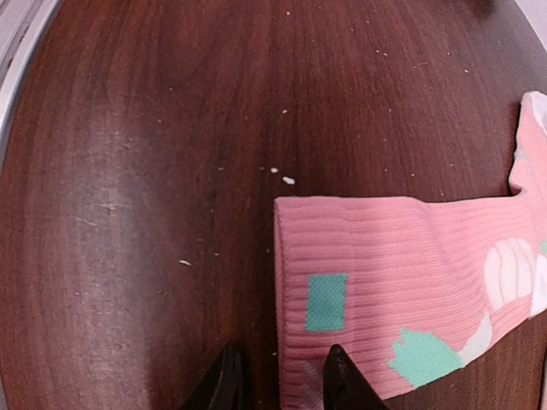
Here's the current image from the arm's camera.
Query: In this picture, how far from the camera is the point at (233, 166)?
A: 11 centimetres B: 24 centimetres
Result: A
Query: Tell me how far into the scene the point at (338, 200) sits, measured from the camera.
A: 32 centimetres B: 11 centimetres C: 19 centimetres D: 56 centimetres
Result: B
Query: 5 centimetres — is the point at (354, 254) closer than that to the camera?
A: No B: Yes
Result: A
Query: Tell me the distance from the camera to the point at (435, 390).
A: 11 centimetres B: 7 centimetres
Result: A
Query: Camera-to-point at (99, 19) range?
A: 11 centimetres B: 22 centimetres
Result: A
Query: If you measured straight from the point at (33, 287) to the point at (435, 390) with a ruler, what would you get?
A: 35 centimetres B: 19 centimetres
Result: B
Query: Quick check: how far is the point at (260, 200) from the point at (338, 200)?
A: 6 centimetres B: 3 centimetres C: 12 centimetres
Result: B
